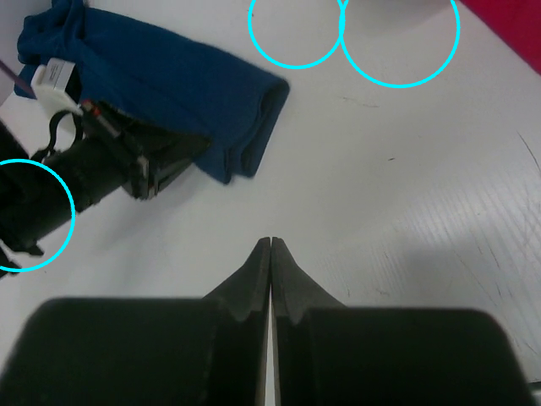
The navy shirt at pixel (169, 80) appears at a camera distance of 17 in.
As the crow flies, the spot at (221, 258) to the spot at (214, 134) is 6 in.
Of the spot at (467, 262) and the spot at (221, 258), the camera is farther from the spot at (221, 258).
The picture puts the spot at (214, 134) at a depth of 15 in.
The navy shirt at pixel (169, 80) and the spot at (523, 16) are 15 in apart.
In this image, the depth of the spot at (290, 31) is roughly 14 in.
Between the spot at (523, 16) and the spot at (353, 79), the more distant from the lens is the spot at (353, 79).
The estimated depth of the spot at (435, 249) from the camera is 10 in.
